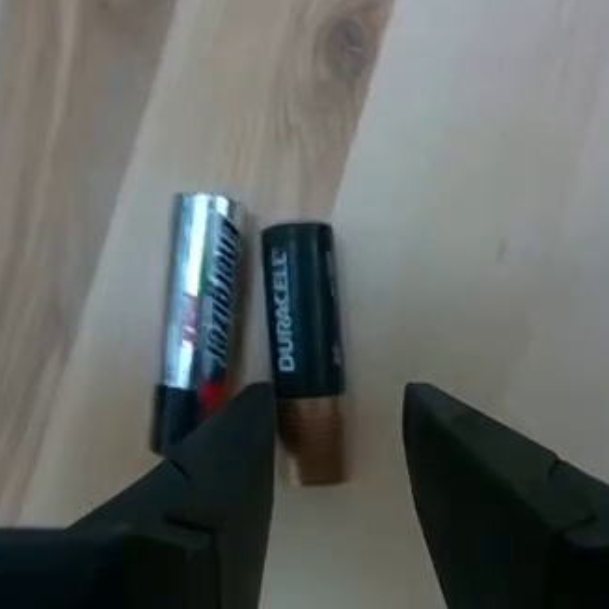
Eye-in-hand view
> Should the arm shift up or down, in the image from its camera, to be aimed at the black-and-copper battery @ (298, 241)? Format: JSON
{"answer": "up"}
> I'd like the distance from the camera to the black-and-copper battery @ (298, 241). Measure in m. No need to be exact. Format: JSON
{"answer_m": 0.11}
